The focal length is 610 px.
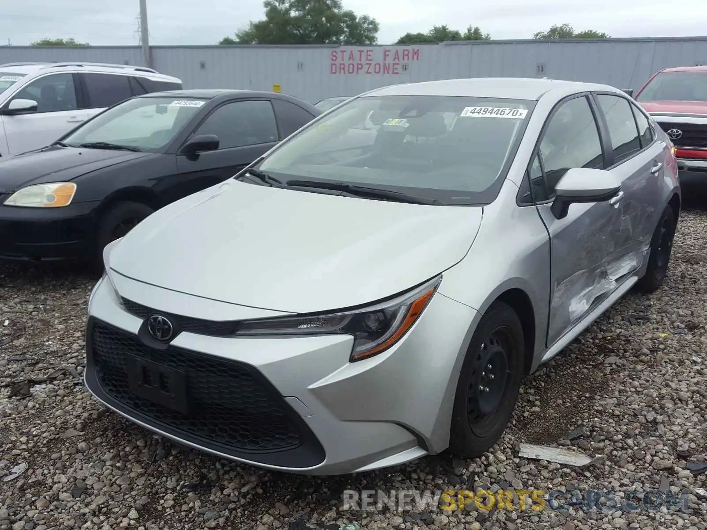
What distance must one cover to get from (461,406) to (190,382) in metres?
1.00

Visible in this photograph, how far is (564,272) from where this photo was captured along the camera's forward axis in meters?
2.94

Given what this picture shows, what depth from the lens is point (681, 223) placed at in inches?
277

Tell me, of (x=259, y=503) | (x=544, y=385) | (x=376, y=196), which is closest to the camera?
(x=259, y=503)

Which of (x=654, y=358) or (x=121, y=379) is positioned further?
(x=654, y=358)

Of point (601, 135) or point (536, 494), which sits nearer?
point (536, 494)

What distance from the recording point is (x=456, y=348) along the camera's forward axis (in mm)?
2189

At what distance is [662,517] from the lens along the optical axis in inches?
90.8

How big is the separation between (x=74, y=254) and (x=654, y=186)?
409cm

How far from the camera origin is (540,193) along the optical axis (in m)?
2.85

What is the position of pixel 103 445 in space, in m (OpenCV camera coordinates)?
(-1.10, 0.80, 2.70)

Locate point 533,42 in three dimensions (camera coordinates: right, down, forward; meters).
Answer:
(5.24, -6.48, 17.85)

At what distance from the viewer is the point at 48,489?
2433 millimetres

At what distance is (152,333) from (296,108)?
4472mm

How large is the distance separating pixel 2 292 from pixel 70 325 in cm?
95

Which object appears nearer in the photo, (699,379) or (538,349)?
(538,349)

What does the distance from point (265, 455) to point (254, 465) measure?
49mm

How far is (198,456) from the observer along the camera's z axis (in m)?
2.63

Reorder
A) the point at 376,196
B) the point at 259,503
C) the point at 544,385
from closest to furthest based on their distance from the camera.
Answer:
1. the point at 259,503
2. the point at 376,196
3. the point at 544,385

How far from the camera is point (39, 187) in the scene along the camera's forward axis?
442 cm

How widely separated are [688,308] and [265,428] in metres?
3.56

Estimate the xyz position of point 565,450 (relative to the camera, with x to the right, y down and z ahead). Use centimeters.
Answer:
(95, 83, 273)

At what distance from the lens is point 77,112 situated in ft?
25.1
